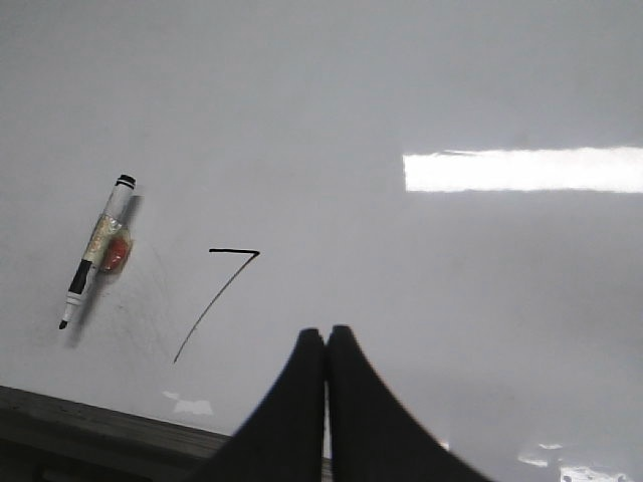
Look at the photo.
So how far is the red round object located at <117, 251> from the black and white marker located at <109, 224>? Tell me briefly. Close to 2.4 cm.
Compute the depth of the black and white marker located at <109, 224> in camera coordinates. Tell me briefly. The camera is 42.4 cm from the black and white marker located at <109, 224>.
